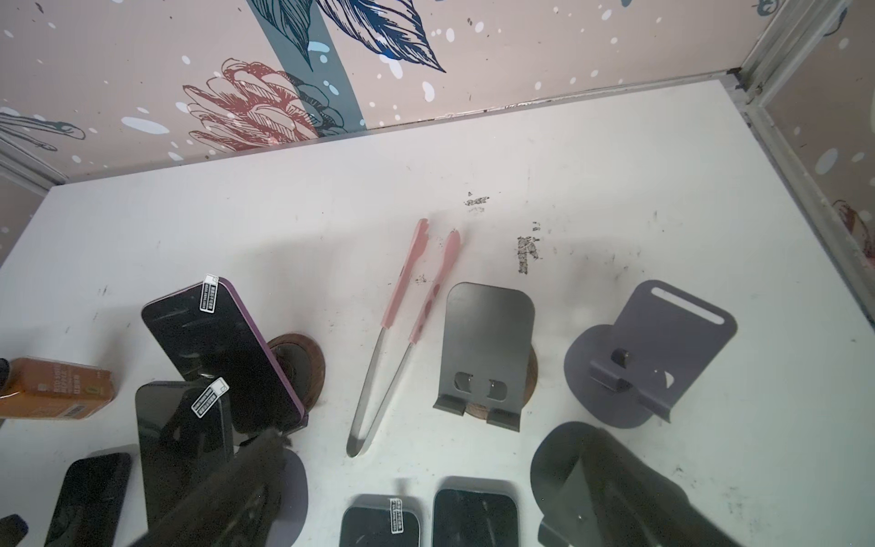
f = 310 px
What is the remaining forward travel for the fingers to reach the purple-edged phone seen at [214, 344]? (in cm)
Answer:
14.0 centimeters.
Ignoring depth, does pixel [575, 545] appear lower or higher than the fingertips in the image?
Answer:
Lower.
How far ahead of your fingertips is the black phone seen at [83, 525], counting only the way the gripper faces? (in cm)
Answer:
10.6 centimeters.
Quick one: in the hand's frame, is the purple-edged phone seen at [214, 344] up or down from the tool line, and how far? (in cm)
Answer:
Down 7.9 centimeters.
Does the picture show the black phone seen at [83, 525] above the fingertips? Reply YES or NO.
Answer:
NO.
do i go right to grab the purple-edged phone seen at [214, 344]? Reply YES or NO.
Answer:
NO.
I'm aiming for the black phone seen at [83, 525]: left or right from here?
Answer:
Left.
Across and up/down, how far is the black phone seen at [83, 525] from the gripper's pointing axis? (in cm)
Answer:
Left 34.6 centimeters, down 26.1 centimeters.
